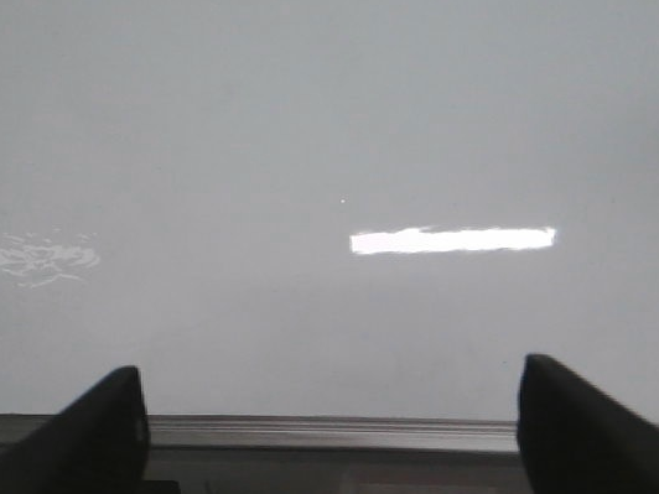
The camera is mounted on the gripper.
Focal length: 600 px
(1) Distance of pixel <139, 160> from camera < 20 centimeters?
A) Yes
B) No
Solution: B
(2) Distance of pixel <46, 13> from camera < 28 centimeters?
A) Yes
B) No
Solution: B
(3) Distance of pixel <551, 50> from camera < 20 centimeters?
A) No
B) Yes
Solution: A
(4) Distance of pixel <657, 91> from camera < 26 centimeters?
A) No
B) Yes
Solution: A
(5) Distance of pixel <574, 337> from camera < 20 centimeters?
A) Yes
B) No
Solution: B
